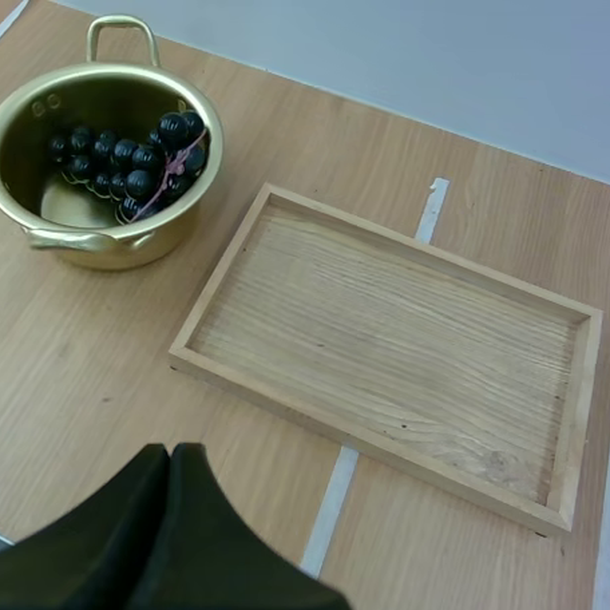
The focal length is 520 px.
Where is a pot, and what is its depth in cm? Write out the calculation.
Position in the image: (119, 96)
Edges: (37, 78), (181, 240)
Span in pixels = sqrt((181 - 37)^2 + (240 - 78)^2) = 217 px
Actual span: about 16.1 cm
Depth = focal length * actual span / span in pixels = 520 * 16.1 / 217 = 38.6 cm
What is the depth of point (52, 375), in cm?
35.3
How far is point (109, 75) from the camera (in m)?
0.392
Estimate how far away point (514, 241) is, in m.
0.413
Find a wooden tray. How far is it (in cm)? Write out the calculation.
Position in the image: (444, 367)
Edges: (219, 264), (585, 429)
Span in pixels = sqrt((585 - 219)^2 + (429 - 264)^2) = 401 px
Actual span: about 25.9 cm
Depth = focal length * actual span / span in pixels = 520 * 25.9 / 401 = 33.6 cm
